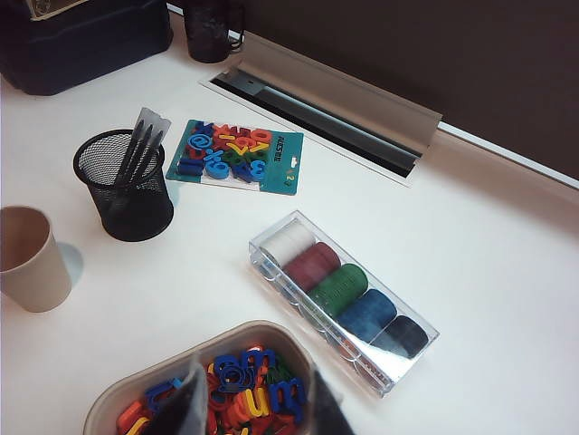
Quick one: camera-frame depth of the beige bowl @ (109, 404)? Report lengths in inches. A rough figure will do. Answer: 13 in
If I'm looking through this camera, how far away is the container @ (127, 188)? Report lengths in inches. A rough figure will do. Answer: 17 in
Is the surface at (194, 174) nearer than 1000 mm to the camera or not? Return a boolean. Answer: true
